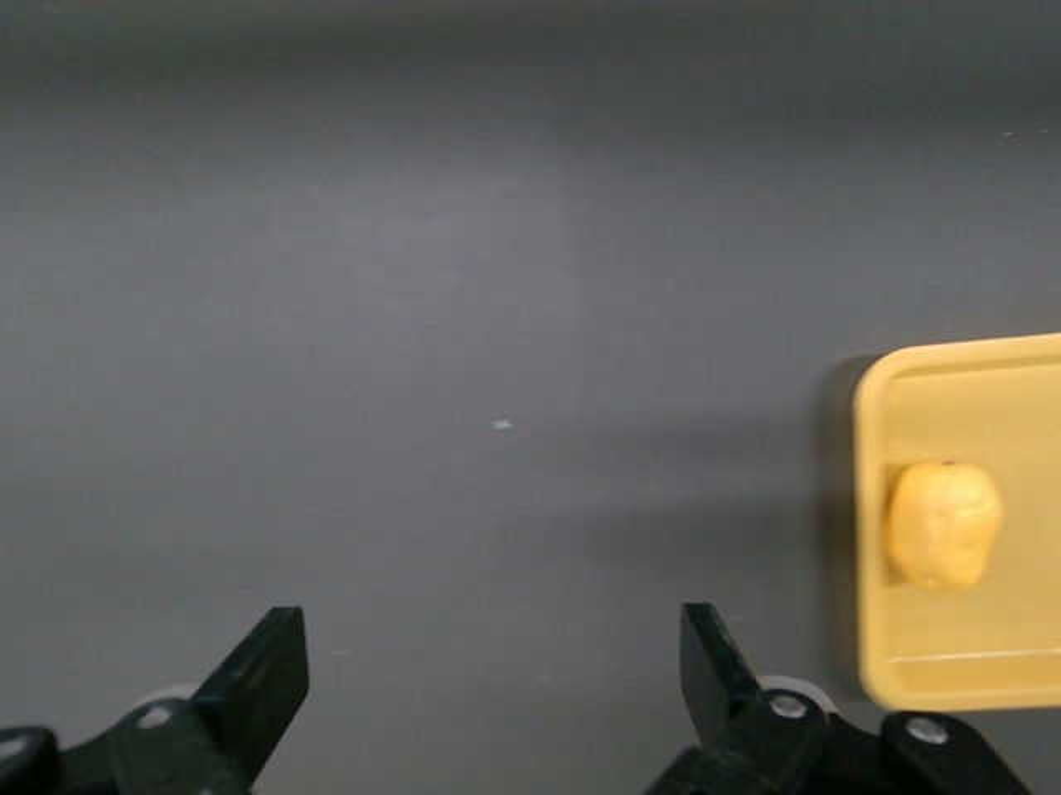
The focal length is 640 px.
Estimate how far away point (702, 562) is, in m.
0.479
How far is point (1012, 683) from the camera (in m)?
0.456
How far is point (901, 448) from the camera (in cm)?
45.3
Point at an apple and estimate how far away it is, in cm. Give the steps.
Position in the image: (945, 512)
Edge pixels: (922, 583), (962, 462)
Apparent span = sqrt((962 - 922)^2 + (583 - 462)^2) = 127 px
Real span ≈ 8.5 cm
Distance from the camera = focal length * real span / apparent span = 640 * 8.5 / 127 = 42.8 cm
